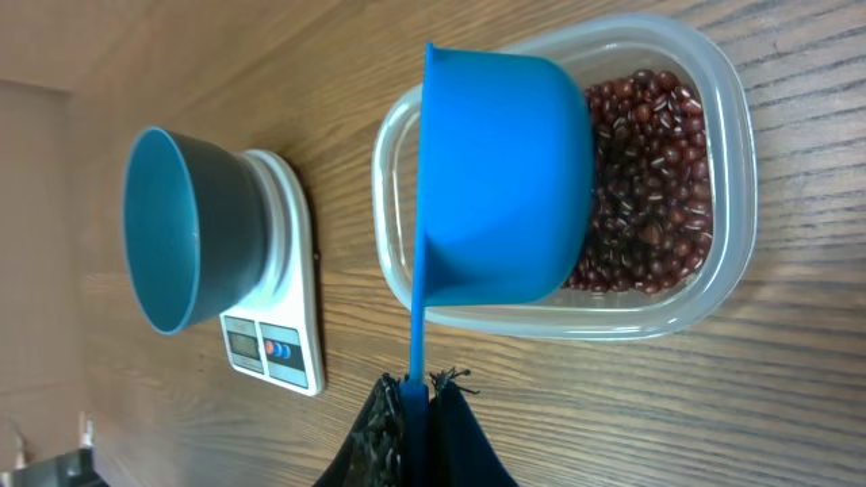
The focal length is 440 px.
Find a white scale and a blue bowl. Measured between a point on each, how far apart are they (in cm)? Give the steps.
White scale: pixel (268, 323), depth ~ 40.6 cm
Blue bowl: pixel (167, 207), depth ~ 42.2 cm
Gap across the image ~ 15.1 cm
Depth gap = 42.2 - 40.6 = 1.6 cm
Straight-line distance = sqrt(gap across the image**2 + depth gap**2) = sqrt(15.1**2 + 1.6**2) = 15.2 cm
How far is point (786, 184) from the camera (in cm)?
17.9
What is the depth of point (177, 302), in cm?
40.0
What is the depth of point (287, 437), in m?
0.435
